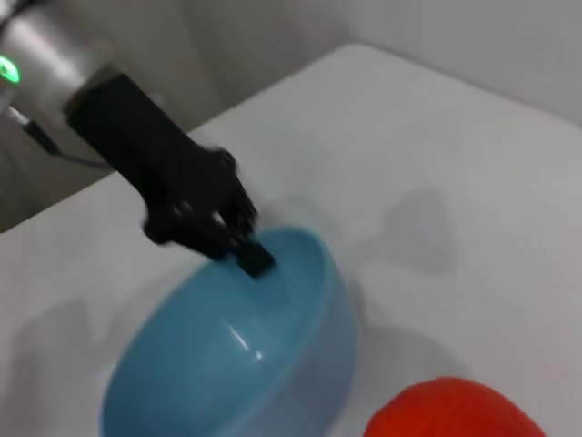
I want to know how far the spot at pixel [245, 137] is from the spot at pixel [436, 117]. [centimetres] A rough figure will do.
About 22 cm.
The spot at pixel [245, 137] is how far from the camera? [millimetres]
653 mm or so.
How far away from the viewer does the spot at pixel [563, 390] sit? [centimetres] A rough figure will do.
Depth: 32 cm.
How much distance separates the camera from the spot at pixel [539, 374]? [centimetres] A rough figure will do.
The spot at pixel [539, 374] sits about 33 cm away.
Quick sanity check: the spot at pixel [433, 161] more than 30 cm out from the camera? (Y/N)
Y.
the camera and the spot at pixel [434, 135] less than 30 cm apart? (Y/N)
N.
